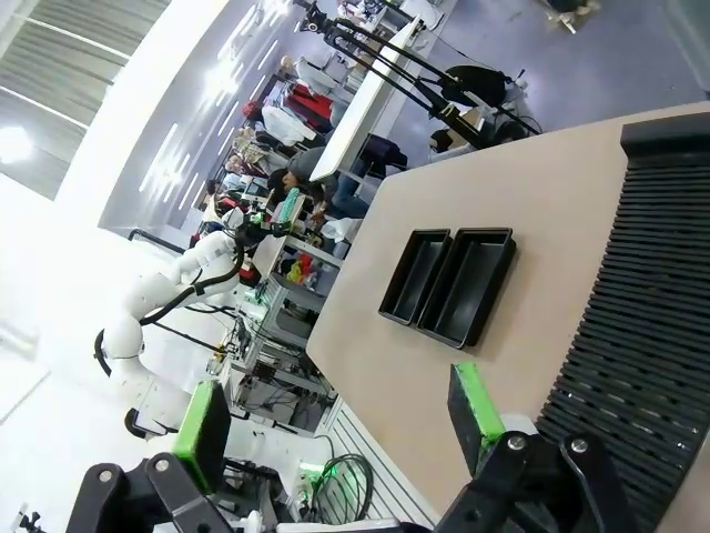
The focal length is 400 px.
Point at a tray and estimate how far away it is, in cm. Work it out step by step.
Pixel: (413, 267)
Endpoints: (395, 320), (435, 229)
Apparent size = √((435 − 395)² + (320 − 229)²) = 99 px
Physical size ≈ 19.0 cm
Depth = focal length × physical size / apparent size = 400 × 19.0 / 99 = 76.8 cm
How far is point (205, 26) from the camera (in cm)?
363.9
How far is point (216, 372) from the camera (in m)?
2.754
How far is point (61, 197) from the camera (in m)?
3.390
